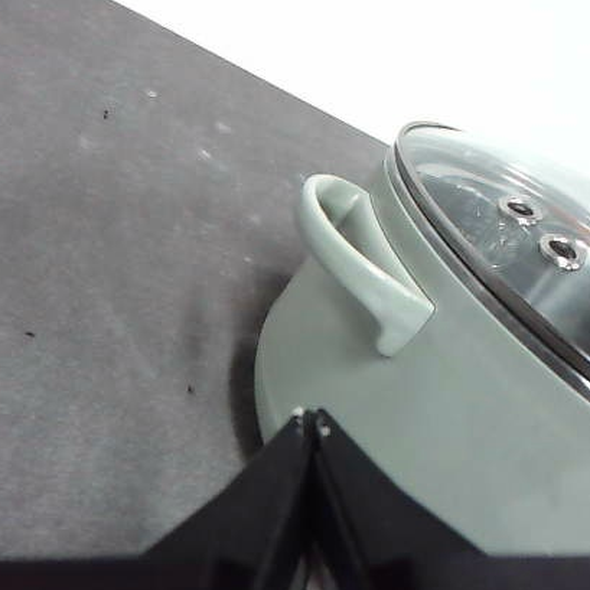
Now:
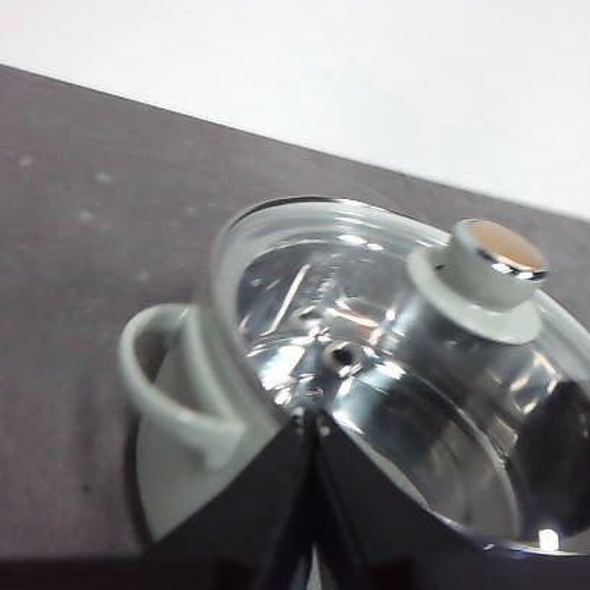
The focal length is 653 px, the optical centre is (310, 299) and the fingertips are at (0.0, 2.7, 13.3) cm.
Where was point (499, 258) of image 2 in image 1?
out of view
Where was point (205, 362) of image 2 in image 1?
[383, 236]
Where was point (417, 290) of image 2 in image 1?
out of view
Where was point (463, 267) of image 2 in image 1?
out of view
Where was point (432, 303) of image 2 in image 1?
out of view
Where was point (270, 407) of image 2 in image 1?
[474, 283]
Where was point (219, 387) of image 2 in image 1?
[404, 260]
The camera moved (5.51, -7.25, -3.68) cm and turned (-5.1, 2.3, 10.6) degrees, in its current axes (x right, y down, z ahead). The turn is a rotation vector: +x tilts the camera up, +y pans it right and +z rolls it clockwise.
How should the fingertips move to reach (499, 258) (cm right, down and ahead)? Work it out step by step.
In image 1: out of view, so can't triangulate
Estimated depth ≈ 28.2 cm
Right of the camera = (x - centre x) × depth / focal length = (499 - 310) × 28.2 / 653 = 8.2 cm
Down from the camera = (y - centre y) × depth / focal length = (258 - 299) × 28.2 / 653 = -1.8 cm
Offset = (right, down, depth) - fingertips = (8.2, -1.8, 28.2) - (0.0, 2.7, 13.3) = (8.2, -4.5, 14.9) cm
If I closed now, would that point be between the fingertips? no
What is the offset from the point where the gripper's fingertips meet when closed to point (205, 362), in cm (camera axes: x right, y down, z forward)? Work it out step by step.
In image 1: (383, 236)
Lens distortion: small
Without the rotation = (383, 236) rotated by (5.1, -2.3, -10.6) degrees = (339, 167)
Parallax in y = 167 - 362 = -195 px
Pixels from centre = 167 - 299 = -132 px
Depth = (focal length × move down - pixels from centre × move ahead) / parallax = (653 × (-7.25) - (-132) × (-3.68)) / (-195) = (-4734.25 - 485.76) / (-195) = -5220.01 / (-195) = 26.8 cm
Right of the camera = (x - centre x) × depth / focal length = (205 - 310) × 26.8 / 653 = -4.3 cm
Down from the camera = (y - centre y) × depth / focal length = (362 - 299) × 26.8 / 653 = 2.6 cm
Offset = (right, down, depth) - fingertips = (-4.3, 2.6, 26.8) - (0.0, 2.7, 13.3) = (-4.3, -0.1, 13.5) cm
If I closed now, would that point be between the fingertips? no
